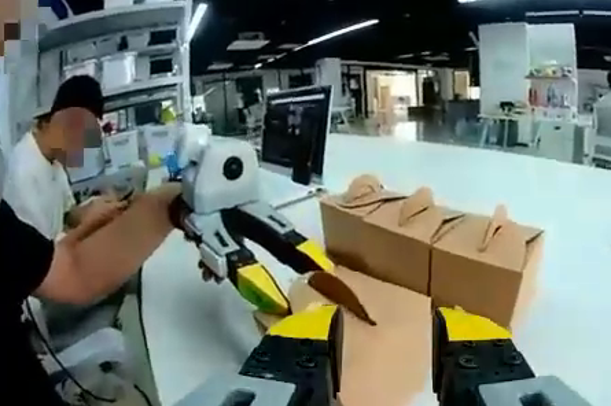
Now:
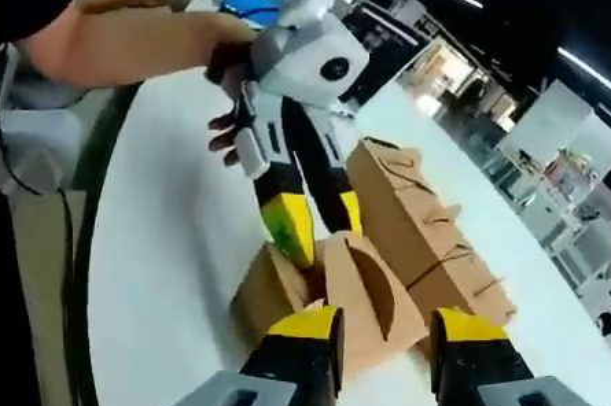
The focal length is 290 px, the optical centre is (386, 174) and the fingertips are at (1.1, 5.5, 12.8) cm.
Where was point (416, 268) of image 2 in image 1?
[421, 266]
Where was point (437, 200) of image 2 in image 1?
[405, 201]
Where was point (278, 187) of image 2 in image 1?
[236, 268]
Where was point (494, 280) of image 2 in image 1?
[499, 224]
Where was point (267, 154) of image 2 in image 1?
[220, 252]
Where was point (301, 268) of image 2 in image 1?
[282, 314]
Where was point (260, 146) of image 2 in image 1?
[213, 250]
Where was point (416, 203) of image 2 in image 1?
[386, 215]
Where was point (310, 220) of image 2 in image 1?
[270, 276]
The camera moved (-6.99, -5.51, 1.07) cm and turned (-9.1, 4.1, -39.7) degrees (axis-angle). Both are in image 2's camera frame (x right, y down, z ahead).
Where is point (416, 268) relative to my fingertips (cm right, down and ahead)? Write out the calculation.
Same point in image 1: (421, 266)
Lens distortion: small
With the camera's turn undone = (421, 266) rotated by (9.1, -4.1, 39.7) degrees = (351, 215)
Disparity in x = 351 - 416 = -65 px
Pixels from centre = 351 - 386 = -35 px
Depth = (focal length * move right - pixels from centre * move ahead) / disparity = (290 * (-6.99) - (-35) * 1.07) / (-65) = (-2027.1 - (-37.45)) / (-65) = -1989.65 / (-65) = 30.6 cm
Right of the camera ≈ 3.3 cm
Down from the camera ≈ 10.3 cm
From the fingertips = (right, down, depth) - fingertips = (3.3, 10.3, 30.6) - (1.1, 5.5, 12.8) = (2.2, 4.8, 17.8) cm
Between the fingers? no
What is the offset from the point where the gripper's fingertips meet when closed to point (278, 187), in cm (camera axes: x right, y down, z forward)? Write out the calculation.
Same point in image 1: (236, 268)
Lens distortion: noticeable, but triangulation still works here
With the camera's turn undone = (236, 268) rotated by (9.1, -4.1, 39.7) degrees = (200, 99)
Disparity in y = 99 - 187 = -88 px
Pixels from centre = 99 - 174 = -75 px
Depth = (focal length * move down - pixels from centre * move ahead) / disparity = (290 * (-5.51) - (-75) * 1.07) / (-88) = (-1597.9 - (-80.25)) / (-88) = -1517.65 / (-88) = 17.2 cm
Right of the camera ≈ -6.8 cm
Down from the camera ≈ 0.8 cm
From the fingertips = (right, down, depth) - fingertips = (-6.8, 0.8, 17.2) - (1.1, 5.5, 12.8) = (-7.9, -4.7, 4.4) cm
Between the fingers? no
